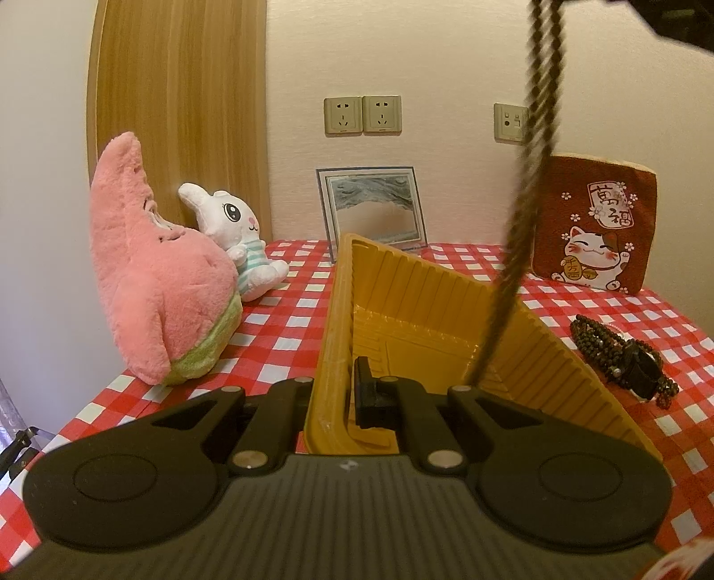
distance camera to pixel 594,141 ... 582 millimeters
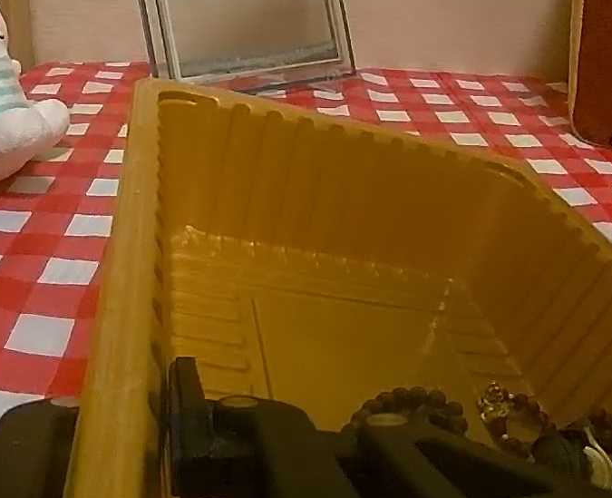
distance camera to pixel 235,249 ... 316 millimeters
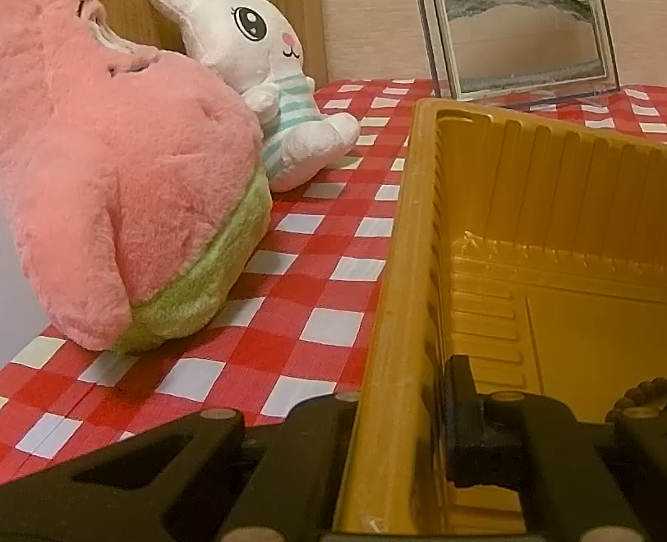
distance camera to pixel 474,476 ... 94 millimeters
